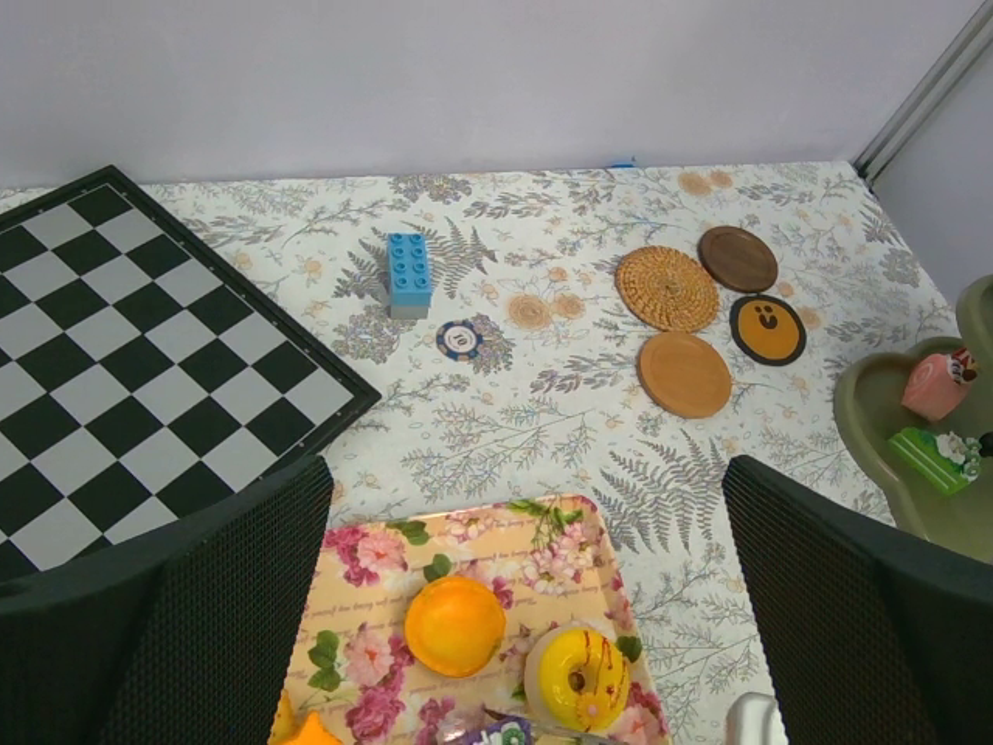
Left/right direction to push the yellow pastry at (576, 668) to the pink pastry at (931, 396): right.
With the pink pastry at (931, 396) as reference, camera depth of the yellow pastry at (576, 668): closer.
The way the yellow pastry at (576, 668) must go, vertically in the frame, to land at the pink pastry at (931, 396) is up.
